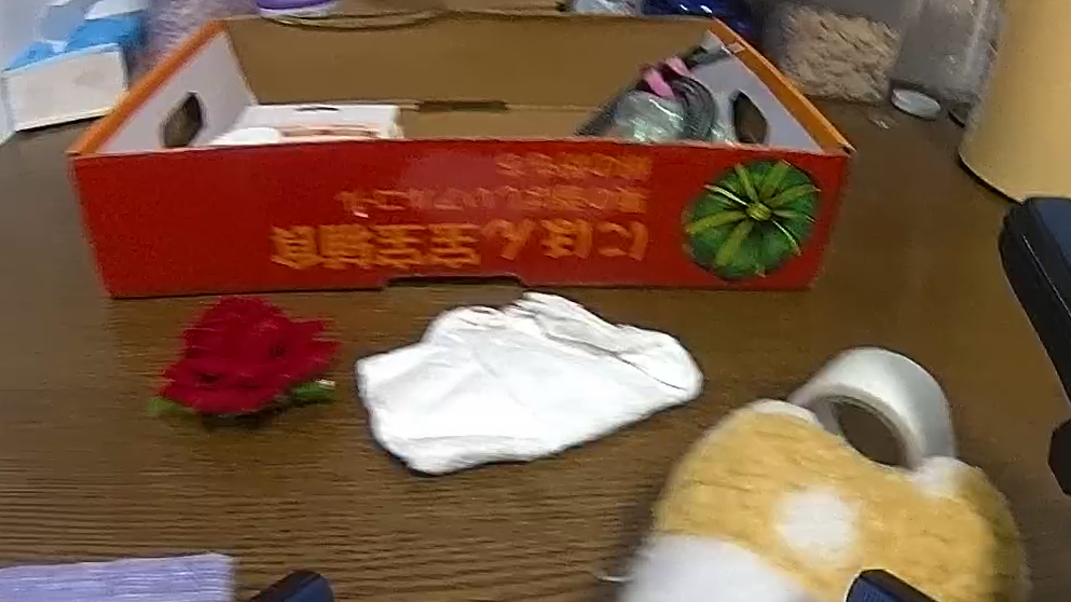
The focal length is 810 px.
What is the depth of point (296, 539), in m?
0.224
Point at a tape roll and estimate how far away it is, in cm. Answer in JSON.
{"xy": [877, 404], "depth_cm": 21.9}
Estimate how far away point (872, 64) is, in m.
0.578
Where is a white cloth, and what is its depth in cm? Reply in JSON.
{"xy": [521, 382], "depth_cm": 27.2}
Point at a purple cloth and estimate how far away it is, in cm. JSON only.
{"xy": [90, 598], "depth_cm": 19.1}
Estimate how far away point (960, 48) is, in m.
0.672
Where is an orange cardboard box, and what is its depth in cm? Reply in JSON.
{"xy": [456, 220], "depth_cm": 30.9}
